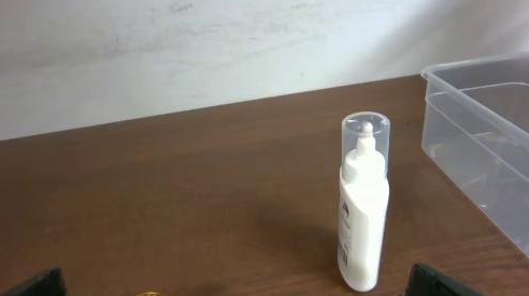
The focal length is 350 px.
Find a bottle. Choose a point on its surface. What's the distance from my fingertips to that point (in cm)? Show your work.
Where the fingertips would meet: at (236, 285), depth ≈ 9.5 cm
Bottle: at (363, 183), depth ≈ 22.5 cm
Ahead = object depth - fingertip depth = 22.5 - 9.5 = 13.0 cm
Right of the fingertips ≈ 8.1 cm
Down from the fingertips ≈ -1.9 cm
Straight-line distance = √(ahead² + right² + down²) = √(13.0² + 8.1² + (-1.9)²) = 15.4 cm
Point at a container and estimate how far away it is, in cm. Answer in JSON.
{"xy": [502, 130], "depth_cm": 27.3}
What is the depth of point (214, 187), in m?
0.422
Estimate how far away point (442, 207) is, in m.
0.343
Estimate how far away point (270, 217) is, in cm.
36.4
